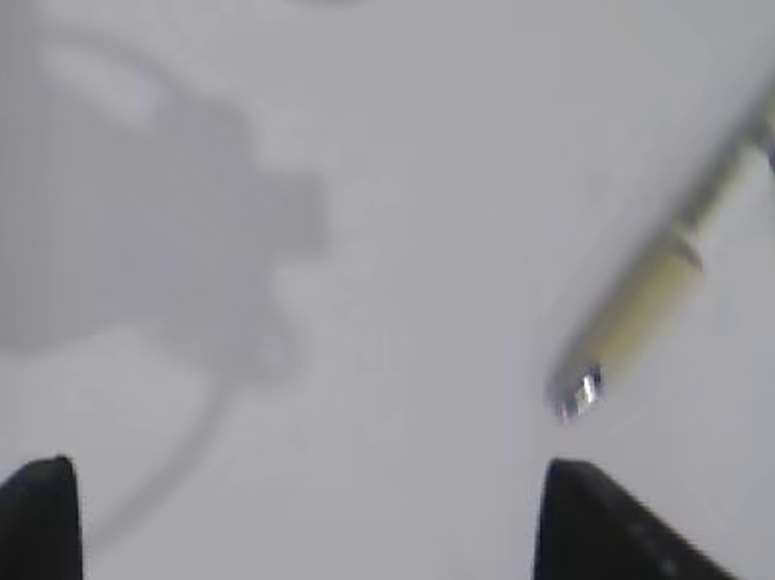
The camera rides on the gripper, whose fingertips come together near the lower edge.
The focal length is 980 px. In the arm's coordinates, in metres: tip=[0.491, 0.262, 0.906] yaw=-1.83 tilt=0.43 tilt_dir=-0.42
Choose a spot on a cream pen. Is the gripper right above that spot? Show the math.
Cream pen: at (717, 205)
Spot straight below the gripper: (257, 433)
Error right in the picture ~ 0.117 m
Error up in the picture ~ 0.060 m
Picture right, in the arm's axes = (cos(yaw), sin(yaw)) = (cos(-1.83), sin(-1.83)) = (-0.256, -0.967)
Picture up, in the arm's axes = (-sin(yaw), cos(yaw)) = (0.967, -0.256)
Move = error right * picture right + error up * picture up = 0.117 * (-0.256, -0.967) + 0.060 * (0.967, -0.256) = (0.028, -0.128) m
Target = tip + move = (0.491, 0.262) + (0.028, -0.128) = (0.519, 0.134) m
Distance to move = sqrt(0.028**2 + (-0.128)**2) = 0.131 m
Lined up (within 0.02 m)? 0.131 >= 0.02, so no
